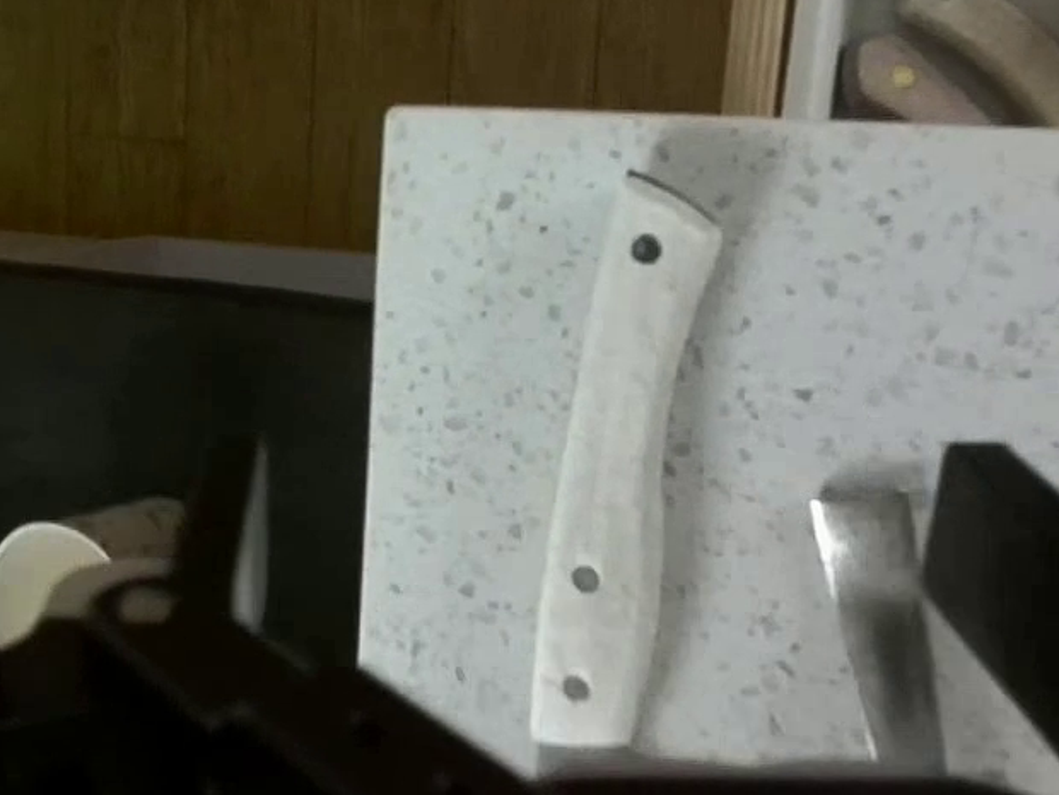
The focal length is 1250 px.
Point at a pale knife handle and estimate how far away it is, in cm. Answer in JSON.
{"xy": [602, 537], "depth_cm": 26.2}
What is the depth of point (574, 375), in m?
0.258
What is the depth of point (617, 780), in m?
0.098
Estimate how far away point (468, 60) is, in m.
1.160
